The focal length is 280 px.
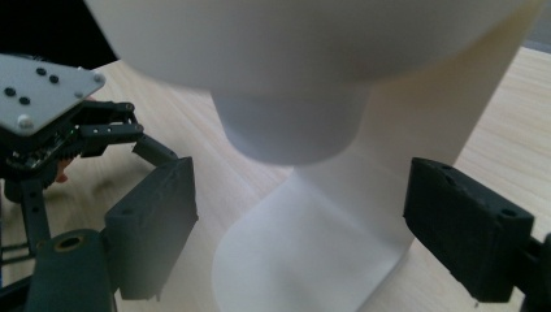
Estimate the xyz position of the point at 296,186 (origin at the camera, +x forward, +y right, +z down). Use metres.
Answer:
(0.243, 0.019, 0.027)

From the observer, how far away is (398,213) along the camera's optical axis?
0.184m

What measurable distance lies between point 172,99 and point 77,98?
19.8 centimetres

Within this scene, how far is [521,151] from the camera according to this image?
0.826ft

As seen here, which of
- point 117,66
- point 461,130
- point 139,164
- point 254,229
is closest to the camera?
point 461,130

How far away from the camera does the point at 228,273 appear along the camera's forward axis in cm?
19.2

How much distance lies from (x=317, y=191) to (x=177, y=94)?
245mm

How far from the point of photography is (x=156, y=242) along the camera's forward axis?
68 millimetres

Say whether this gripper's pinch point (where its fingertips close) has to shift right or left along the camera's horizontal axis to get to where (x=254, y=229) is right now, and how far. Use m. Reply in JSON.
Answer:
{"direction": "left", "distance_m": 0.025}

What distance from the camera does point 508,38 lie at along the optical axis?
0.310ft

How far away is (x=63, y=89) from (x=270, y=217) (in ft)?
0.534

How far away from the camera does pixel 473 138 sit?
26.8 centimetres

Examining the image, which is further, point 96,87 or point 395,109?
point 96,87

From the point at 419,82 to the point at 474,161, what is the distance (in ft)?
0.575

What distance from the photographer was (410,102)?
131 millimetres

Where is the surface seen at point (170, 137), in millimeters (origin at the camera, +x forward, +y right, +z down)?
(313, -116, -21)

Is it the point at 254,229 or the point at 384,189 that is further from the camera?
the point at 254,229

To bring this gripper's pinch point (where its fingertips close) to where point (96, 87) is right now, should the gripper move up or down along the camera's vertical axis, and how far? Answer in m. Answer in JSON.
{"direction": "up", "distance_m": 0.051}

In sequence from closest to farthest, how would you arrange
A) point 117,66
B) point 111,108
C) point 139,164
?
point 111,108, point 139,164, point 117,66

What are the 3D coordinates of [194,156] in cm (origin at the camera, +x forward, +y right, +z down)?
(28.8, -8.2, 0.1)

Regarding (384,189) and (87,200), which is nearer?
(384,189)

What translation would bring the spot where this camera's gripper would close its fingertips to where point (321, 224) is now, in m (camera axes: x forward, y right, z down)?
(0.103, 0.027, 0.046)

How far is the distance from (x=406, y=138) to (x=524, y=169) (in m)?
0.174

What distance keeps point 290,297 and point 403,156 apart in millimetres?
110

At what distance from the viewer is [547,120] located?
0.276 m

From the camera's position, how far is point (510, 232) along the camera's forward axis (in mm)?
62

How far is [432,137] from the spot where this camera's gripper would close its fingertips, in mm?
70
